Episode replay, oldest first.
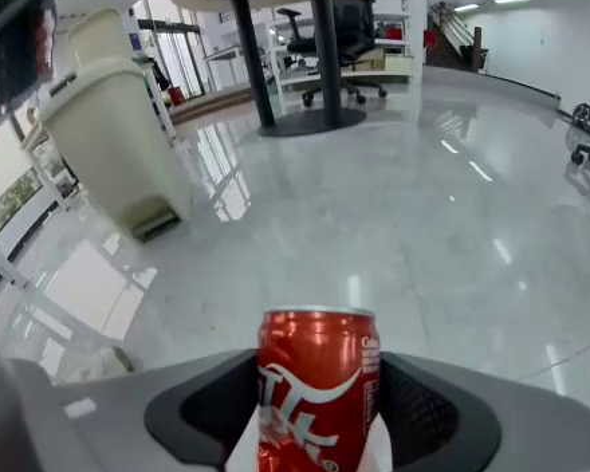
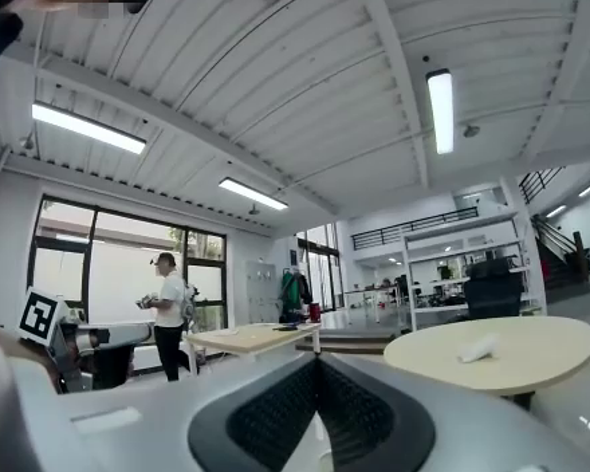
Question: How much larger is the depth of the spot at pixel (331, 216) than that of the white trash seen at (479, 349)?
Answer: 390.7 cm

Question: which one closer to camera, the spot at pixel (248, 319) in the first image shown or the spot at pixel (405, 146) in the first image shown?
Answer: The spot at pixel (248, 319) in the first image shown

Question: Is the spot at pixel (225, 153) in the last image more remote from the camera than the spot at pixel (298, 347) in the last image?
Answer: No

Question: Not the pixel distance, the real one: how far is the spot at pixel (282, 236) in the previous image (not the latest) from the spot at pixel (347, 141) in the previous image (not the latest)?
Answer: 50.2 cm

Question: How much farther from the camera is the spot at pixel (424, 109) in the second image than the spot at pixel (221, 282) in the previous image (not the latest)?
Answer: 146.7 cm

